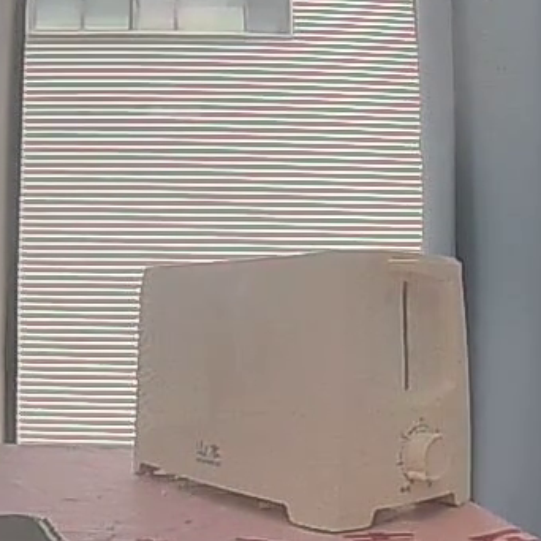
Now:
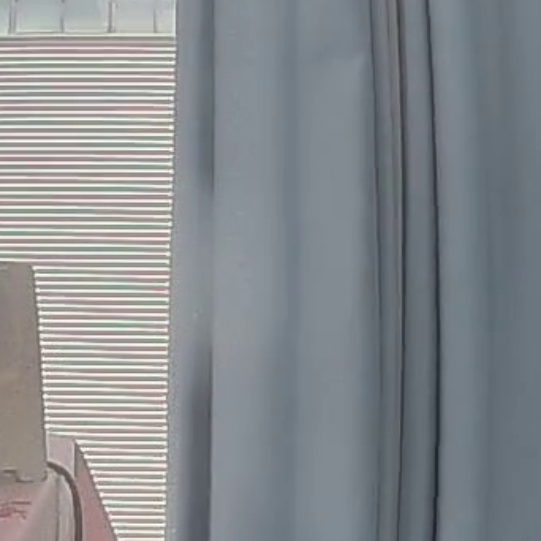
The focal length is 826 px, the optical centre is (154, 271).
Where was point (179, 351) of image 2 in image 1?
hidden
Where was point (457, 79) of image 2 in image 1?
out of view
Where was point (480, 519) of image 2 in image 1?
out of view
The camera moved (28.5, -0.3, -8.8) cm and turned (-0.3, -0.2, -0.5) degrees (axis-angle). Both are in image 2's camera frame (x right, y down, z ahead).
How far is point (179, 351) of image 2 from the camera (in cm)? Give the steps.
Same point in image 1: hidden, so can't triangulate
Depth ~ 97.8 cm
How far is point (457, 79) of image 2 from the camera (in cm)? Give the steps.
Same point in image 1: out of view, so can't triangulate
Depth ~ 98.5 cm
